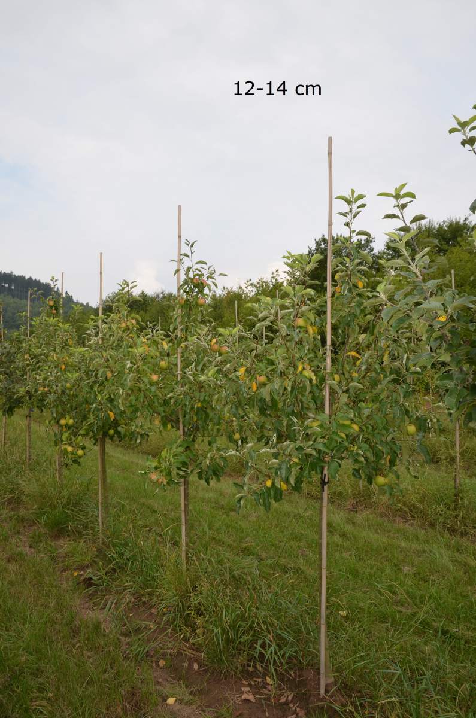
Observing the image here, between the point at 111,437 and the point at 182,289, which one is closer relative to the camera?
the point at 182,289

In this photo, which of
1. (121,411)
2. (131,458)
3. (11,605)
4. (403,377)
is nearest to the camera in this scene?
(403,377)

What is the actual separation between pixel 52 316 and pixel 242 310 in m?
14.5

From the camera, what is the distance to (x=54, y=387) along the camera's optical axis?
452cm

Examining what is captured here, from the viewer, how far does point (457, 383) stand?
4.91ft

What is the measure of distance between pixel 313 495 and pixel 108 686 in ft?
13.3

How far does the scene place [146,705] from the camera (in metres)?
2.35

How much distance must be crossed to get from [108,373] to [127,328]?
1.74 feet

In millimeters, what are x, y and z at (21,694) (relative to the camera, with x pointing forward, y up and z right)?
(2365, -1893, -1219)

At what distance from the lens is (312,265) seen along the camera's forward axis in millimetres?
2273

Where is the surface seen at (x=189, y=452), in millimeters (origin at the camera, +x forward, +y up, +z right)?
(3244, -720, -375)

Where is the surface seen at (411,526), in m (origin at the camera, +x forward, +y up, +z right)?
(5.02, -2.01, 2.08)

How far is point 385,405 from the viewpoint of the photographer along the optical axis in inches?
80.0

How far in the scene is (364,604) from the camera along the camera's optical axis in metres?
3.19

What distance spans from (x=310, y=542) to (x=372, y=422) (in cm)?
276

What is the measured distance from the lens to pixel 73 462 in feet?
15.1

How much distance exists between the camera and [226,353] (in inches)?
107

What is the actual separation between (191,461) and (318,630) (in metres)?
1.56

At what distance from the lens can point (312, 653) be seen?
2.67 m

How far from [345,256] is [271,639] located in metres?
2.41

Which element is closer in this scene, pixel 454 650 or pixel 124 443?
pixel 454 650

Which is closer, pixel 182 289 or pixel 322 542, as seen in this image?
pixel 322 542

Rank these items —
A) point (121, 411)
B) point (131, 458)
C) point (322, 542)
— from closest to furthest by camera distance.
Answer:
1. point (322, 542)
2. point (121, 411)
3. point (131, 458)
